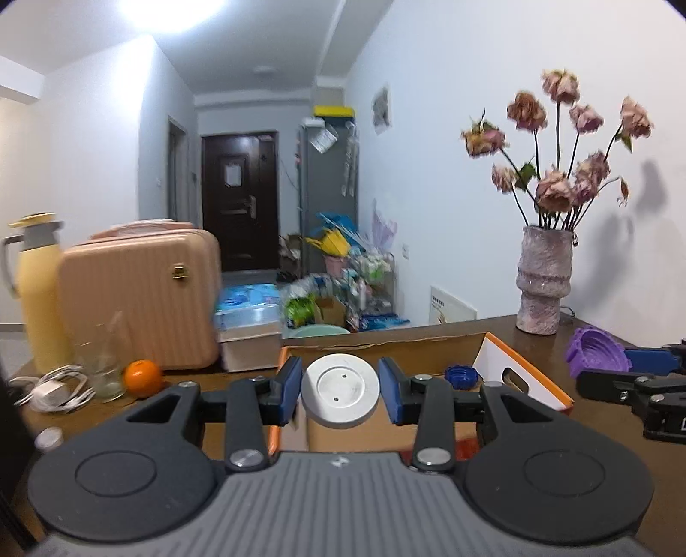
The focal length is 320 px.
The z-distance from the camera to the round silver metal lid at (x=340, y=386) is 0.14 metres.
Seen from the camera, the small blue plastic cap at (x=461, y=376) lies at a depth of 0.46 metres.
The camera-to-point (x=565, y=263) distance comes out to 0.57 metres.
